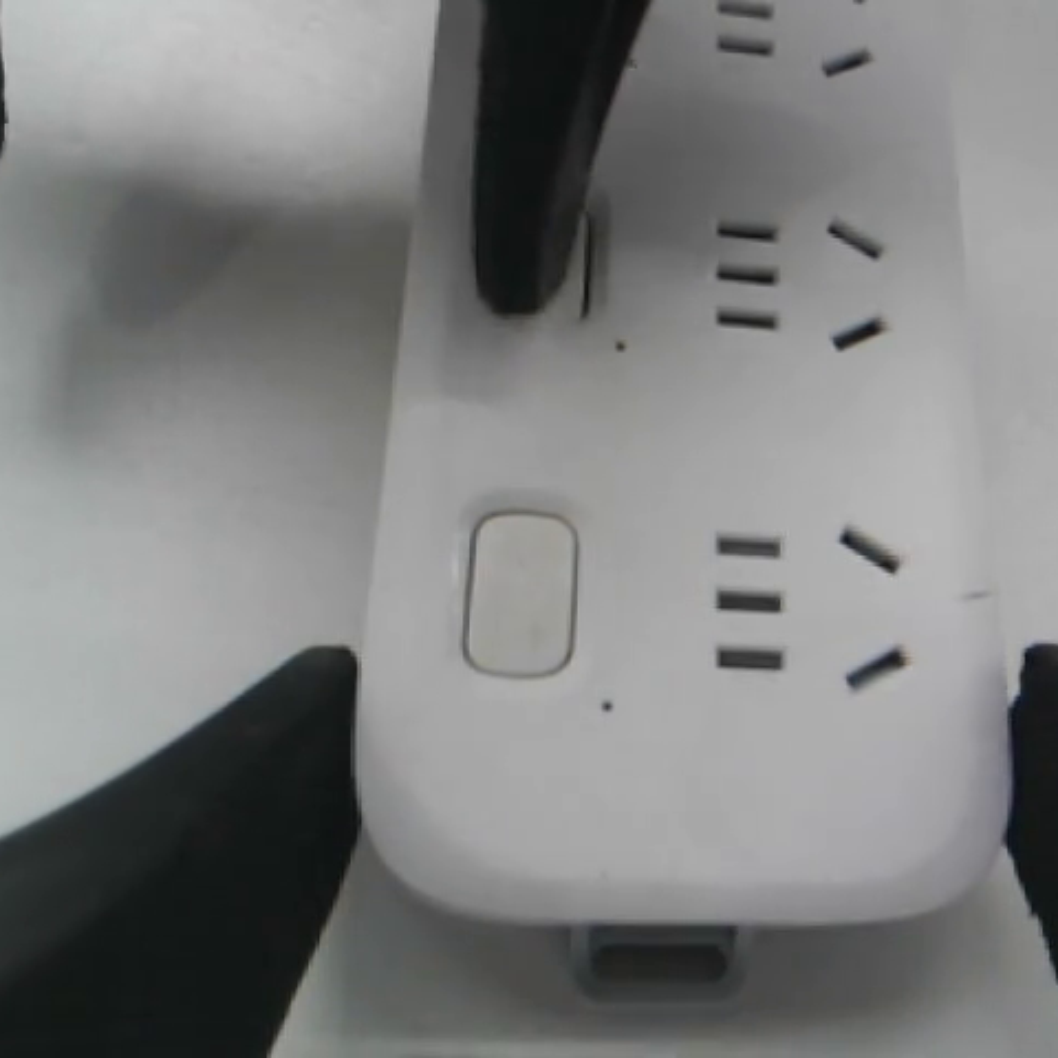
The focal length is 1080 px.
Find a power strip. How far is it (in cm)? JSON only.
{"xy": [682, 684], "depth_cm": 11.5}
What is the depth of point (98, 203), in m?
0.154
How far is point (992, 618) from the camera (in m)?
0.126
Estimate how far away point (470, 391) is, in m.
0.126
